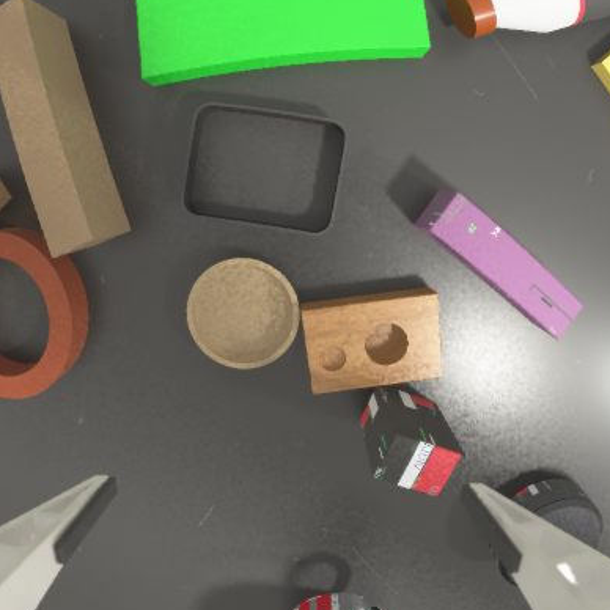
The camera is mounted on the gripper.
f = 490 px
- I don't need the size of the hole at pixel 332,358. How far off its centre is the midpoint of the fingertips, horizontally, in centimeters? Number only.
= 2.2
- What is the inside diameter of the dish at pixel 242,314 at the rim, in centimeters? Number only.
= 5.7
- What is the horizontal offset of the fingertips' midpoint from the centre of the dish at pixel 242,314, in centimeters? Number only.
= 3.4
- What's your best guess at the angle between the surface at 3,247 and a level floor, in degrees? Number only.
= 0
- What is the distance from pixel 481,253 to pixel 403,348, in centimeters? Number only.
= 7.3
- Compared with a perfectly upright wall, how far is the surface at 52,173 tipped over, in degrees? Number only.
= 90
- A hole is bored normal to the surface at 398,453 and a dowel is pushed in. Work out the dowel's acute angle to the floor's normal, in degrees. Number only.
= 1
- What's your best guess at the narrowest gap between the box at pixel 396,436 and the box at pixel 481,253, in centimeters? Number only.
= 7.7
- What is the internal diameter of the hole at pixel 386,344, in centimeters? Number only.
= 2.5
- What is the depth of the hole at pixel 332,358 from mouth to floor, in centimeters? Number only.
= 0.4
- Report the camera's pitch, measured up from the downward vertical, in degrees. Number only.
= 13
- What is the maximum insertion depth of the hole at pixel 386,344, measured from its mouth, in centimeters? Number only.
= 1.5
